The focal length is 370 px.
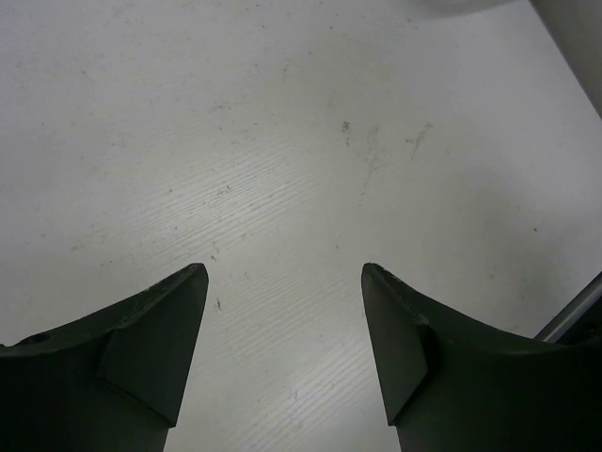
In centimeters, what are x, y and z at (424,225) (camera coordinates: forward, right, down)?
(34.9, 12.5, -0.6)

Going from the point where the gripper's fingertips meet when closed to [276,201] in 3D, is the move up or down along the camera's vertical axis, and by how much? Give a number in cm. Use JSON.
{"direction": "up", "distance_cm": 4.1}

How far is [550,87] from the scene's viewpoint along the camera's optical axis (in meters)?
0.471

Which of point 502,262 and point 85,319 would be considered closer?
point 85,319

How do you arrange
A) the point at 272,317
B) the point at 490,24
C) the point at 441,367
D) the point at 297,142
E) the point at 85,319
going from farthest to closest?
1. the point at 490,24
2. the point at 297,142
3. the point at 272,317
4. the point at 85,319
5. the point at 441,367

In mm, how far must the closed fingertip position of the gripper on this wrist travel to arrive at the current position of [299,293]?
146

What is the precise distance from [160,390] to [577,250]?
479mm

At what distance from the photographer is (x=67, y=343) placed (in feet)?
0.237

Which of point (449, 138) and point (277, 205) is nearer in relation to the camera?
point (277, 205)

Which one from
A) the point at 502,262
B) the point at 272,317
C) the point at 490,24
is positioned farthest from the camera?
the point at 490,24

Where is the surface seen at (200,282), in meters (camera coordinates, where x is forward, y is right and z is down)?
(0.148, -0.038, 0.020)

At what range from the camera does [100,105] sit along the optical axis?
0.272m

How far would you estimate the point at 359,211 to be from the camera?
0.328 meters

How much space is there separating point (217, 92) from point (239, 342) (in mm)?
203

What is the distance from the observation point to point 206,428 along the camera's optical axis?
24.7cm

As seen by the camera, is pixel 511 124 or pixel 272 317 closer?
pixel 272 317

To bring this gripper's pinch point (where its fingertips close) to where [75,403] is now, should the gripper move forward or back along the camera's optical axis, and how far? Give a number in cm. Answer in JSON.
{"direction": "back", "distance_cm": 8.5}

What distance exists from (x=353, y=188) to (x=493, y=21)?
13.03 inches

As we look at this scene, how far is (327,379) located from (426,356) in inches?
8.80

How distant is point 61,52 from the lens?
272 millimetres

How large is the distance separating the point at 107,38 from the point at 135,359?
0.957 ft

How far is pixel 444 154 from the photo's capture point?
38.0 centimetres

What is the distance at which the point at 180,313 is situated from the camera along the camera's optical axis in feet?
0.394

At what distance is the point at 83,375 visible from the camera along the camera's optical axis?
0.217 feet

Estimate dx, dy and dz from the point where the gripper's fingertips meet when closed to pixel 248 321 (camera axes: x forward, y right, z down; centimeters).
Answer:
(12.4, -2.9, 5.1)

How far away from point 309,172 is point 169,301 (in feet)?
0.748

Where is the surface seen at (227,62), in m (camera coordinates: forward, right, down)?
(0.318, -0.058, -0.147)
